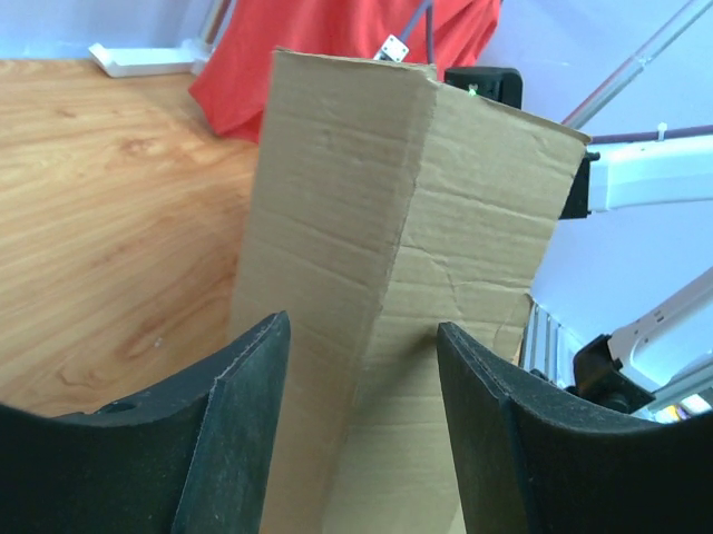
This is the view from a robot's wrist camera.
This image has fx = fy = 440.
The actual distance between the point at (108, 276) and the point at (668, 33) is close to 60.0 cm.
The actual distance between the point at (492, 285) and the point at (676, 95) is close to 66.6 cm.
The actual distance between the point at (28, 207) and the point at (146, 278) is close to 11.2 cm.
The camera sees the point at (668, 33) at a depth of 45.1 cm.
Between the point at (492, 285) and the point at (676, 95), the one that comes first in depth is the point at (492, 285).
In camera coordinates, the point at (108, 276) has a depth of 36.8 cm.
